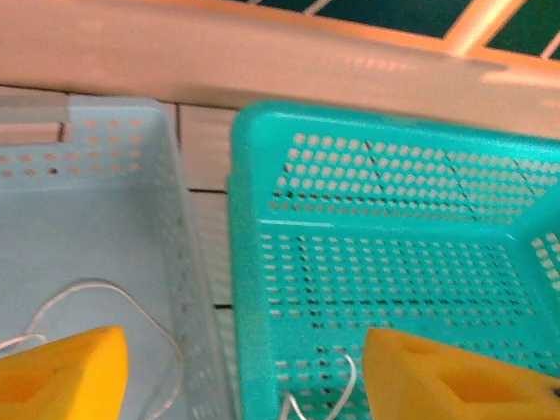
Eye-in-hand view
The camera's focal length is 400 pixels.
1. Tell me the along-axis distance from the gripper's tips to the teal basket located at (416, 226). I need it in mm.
247 mm
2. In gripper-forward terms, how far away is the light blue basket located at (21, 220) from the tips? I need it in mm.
177 mm
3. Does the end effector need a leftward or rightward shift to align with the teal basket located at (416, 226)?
Right
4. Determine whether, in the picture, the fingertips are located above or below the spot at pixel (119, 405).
Above
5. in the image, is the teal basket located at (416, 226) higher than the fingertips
Yes
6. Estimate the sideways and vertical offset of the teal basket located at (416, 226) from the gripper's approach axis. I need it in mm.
Right 161 mm / down 108 mm
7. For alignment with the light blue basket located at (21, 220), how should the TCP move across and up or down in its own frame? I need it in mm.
Left 158 mm / down 64 mm
